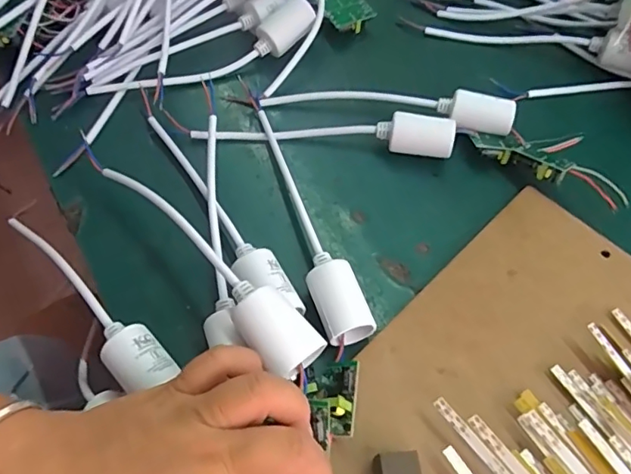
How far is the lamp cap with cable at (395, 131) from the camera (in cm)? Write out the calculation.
Opposite edges: (190, 131), (451, 152)
True size ≈ 18.5 cm
Size in pixels = √((451 − 190)² + (152 − 131)²) = 262 px
Focal length ≈ 530 px
Depth = focal length × true size / size in pixels = 530 × 18.5 / 262 = 37.4 cm
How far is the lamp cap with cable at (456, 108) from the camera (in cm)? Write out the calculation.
Opposite edges: (263, 99), (511, 128)
True size ≈ 18.1 cm
Size in pixels = √((511 − 263)² + (128 − 99)²) = 250 px
Depth = focal length × true size / size in pixels = 530 × 18.1 / 250 = 38.4 cm
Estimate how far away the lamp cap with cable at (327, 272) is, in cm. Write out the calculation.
Opposite edges: (260, 110), (357, 343)
True size ≈ 16.1 cm
Size in pixels = √((357 − 260)² + (343 − 110)²) = 252 px
Depth = focal length × true size / size in pixels = 530 × 16.1 / 252 = 33.9 cm
